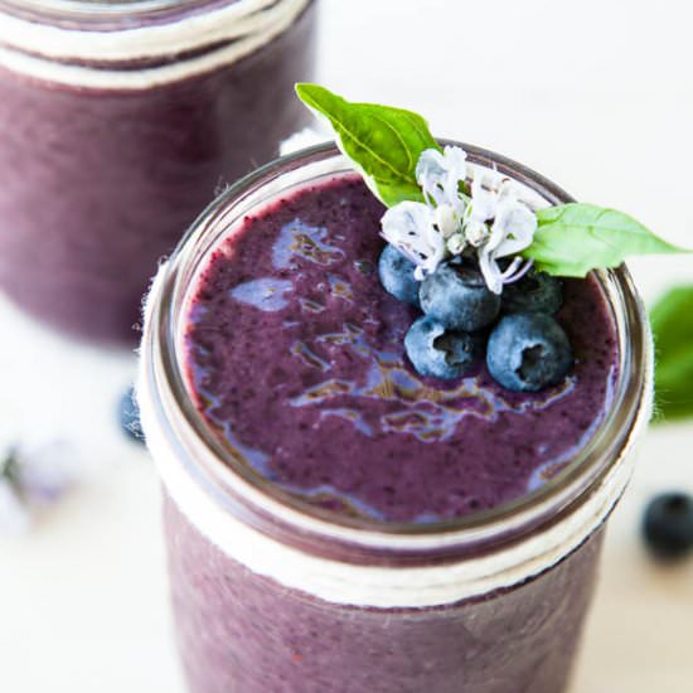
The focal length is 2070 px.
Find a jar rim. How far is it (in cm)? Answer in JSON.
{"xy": [449, 528], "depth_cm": 29.4}
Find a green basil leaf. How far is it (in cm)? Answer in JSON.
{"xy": [589, 240], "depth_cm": 31.2}
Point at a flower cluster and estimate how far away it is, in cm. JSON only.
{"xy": [463, 219], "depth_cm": 31.2}
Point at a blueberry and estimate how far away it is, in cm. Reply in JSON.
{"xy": [528, 352], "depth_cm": 30.7}
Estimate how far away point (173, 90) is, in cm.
38.4
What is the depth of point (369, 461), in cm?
30.2
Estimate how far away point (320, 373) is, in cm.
31.1
